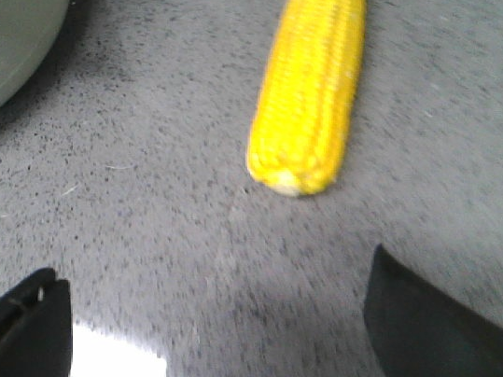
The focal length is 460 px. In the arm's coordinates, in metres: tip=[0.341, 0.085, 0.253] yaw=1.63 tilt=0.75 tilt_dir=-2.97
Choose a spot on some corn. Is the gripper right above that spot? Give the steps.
Corn: at (300, 127)
Spot straight below the gripper: (245, 330)
Error right in the picture ≈ 0.033 m
Error up in the picture ≈ 0.091 m
Picture right, in the arm's axes = (cos(yaw), sin(yaw)) = (cos(1.63), sin(1.63)) = (-0.059, 0.998)
Picture up, in the arm's axes = (-sin(yaw), cos(yaw)) = (-0.998, -0.059)
Move = error right × picture right + error up × picture up = 0.033 × (-0.059, 0.998) + 0.091 × (-0.998, -0.059) = (-0.093, 0.028) m
New position = tip + move = (0.341, 0.085) + (-0.093, 0.028) = (0.248, 0.113) m
Distance to move = √((-0.093)² + 0.028²) = 0.097 m
Lined up (within 0.02 m)? 0.097 ≥ 0.02, so no
